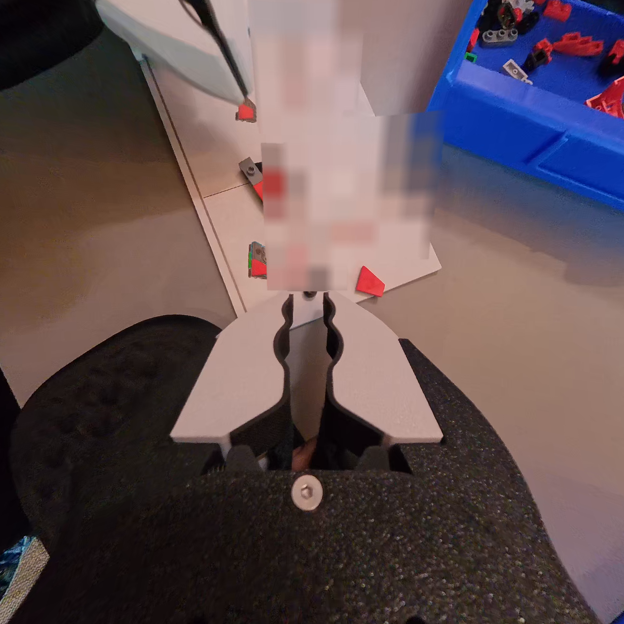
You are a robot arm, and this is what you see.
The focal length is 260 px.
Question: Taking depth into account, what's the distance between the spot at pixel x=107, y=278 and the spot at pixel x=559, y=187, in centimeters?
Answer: Roughly 29.1 cm

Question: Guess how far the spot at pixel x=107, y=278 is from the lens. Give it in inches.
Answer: Roughly 6.0 in

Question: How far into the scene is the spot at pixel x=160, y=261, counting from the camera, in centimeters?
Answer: Roughly 15.6 cm

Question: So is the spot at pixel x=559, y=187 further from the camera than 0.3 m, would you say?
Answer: No

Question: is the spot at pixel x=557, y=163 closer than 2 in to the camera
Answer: No

